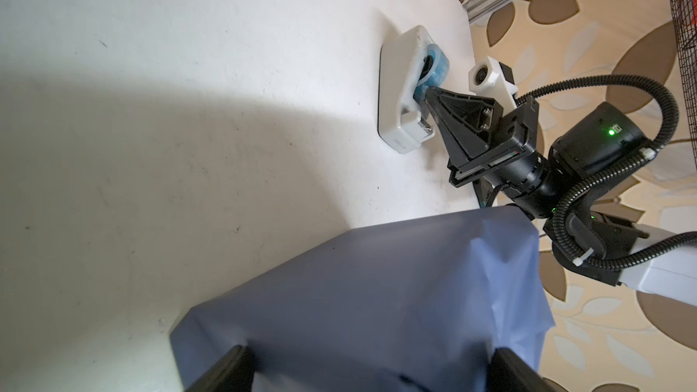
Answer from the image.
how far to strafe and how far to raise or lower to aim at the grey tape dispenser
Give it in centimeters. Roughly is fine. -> 3 to the right and 6 up
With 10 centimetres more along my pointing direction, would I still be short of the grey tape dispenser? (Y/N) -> Y
